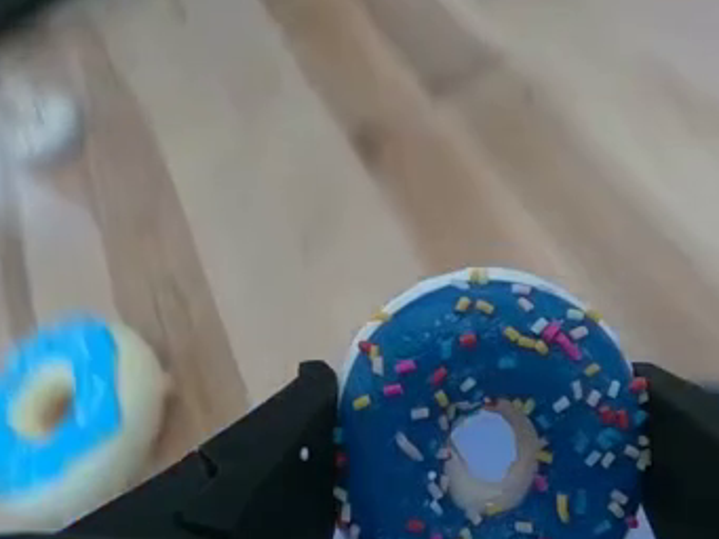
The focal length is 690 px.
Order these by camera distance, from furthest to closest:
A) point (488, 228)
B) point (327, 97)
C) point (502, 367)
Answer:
point (327, 97) → point (488, 228) → point (502, 367)

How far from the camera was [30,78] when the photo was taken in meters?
0.460

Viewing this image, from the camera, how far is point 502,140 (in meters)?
0.286

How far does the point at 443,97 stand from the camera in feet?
1.021

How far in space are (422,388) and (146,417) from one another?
203mm

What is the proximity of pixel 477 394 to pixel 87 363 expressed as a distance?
0.219 metres

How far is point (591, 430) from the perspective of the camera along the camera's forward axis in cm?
9.1

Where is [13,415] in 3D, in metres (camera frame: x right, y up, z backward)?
(-0.133, -0.057, -0.276)

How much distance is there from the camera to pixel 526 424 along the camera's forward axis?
0.305ft

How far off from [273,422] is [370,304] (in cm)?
18.8

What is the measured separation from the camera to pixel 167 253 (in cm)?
33.1

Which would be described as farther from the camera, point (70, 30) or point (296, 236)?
point (70, 30)

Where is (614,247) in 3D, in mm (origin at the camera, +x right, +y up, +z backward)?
(93, 8, -242)

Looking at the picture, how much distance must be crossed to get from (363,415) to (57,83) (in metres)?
0.422

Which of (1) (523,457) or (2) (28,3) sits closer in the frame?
(1) (523,457)

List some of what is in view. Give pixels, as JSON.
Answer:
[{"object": "small donut", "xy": [486, 445]}]

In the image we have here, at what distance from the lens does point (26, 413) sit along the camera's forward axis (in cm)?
27.5

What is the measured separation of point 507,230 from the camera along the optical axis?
26.4 centimetres
